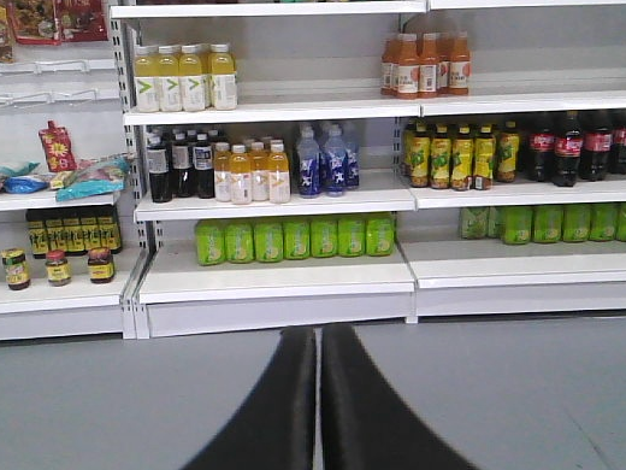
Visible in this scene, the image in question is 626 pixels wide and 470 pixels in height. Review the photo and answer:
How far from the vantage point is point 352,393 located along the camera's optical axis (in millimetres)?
90

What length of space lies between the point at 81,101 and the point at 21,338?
802 millimetres

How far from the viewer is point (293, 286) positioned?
6.326 feet

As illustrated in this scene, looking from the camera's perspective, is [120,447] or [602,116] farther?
[602,116]

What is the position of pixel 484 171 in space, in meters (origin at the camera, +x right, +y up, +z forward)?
(0.554, 0.205, 1.931)

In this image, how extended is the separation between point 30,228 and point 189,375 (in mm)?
794

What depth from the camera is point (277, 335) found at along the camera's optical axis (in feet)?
6.389

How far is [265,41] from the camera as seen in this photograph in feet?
6.525

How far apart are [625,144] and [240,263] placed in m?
1.362

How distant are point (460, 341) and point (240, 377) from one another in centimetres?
69.7

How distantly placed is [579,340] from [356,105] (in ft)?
3.326

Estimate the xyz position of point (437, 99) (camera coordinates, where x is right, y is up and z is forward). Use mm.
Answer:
(396, 433, 1896)

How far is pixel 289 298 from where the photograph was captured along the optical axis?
1.925m

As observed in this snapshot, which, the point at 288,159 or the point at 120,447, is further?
the point at 288,159

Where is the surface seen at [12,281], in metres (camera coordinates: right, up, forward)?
(-0.962, -0.148, 1.924)

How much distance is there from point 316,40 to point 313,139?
0.373 m

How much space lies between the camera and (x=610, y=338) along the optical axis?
74.63 inches

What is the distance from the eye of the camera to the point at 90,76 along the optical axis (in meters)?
2.002

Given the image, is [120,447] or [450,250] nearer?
[120,447]

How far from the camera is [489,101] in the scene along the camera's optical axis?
1.827 m

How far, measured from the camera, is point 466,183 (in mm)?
1947
